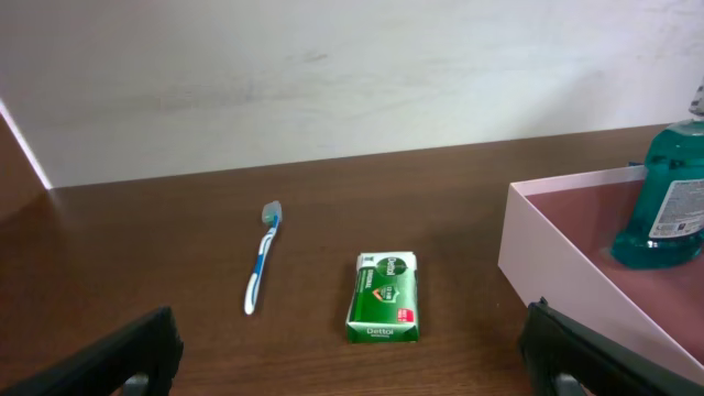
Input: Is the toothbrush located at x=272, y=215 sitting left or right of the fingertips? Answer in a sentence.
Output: To bring the tool in line with the toothbrush located at x=272, y=215, nudge it left.
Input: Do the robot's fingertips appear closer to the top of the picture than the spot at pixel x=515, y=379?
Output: Yes.
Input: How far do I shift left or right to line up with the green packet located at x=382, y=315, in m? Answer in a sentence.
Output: Relative to the jaws, the side-to-side position of the green packet located at x=382, y=315 is 0.023 meters right.
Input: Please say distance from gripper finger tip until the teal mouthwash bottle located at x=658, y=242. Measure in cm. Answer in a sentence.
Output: The gap between the jaw tips and the teal mouthwash bottle located at x=658, y=242 is about 33.6 centimeters.
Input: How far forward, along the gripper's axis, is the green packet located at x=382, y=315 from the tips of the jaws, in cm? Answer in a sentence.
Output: In the gripper's forward direction, the gap from the tips to the green packet located at x=382, y=315 measures 14.1 centimeters.
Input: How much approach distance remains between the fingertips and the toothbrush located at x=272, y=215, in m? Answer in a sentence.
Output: Along the tool axis, the toothbrush located at x=272, y=215 sits beyond the tool tip by 0.335 meters.
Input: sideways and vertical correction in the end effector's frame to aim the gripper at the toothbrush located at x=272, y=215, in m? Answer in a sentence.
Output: To line the gripper up with the toothbrush located at x=272, y=215 in its own frame, it should move 0.105 meters left and 0.149 meters down.
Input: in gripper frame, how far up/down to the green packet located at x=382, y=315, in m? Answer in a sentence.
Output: In the gripper frame, the vertical correction needed to align with the green packet located at x=382, y=315 is 0.133 meters down.
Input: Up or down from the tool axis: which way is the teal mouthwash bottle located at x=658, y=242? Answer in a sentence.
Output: In the tool frame, the vertical direction toward the teal mouthwash bottle located at x=658, y=242 is down.
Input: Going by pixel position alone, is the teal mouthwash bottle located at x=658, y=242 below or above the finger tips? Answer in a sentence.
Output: In the picture, the teal mouthwash bottle located at x=658, y=242 is above the finger tips.
